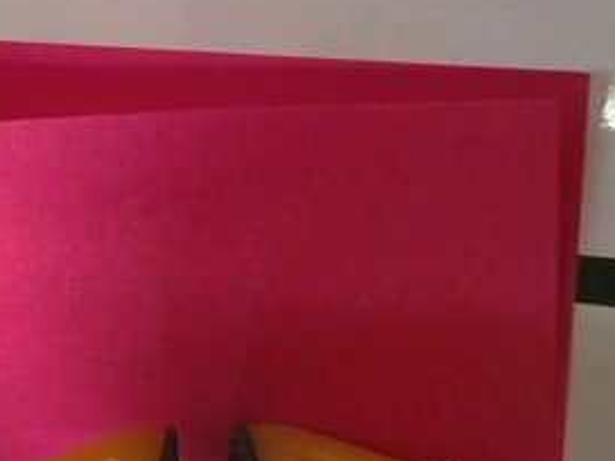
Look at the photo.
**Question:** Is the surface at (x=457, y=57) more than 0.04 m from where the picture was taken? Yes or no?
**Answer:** yes

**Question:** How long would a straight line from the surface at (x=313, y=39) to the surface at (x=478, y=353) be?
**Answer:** 0.031 m

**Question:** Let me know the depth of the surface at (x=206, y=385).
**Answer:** 0.090 m

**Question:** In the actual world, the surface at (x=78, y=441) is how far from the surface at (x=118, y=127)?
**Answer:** 0.039 m

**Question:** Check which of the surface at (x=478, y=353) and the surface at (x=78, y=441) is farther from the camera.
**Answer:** the surface at (x=78, y=441)

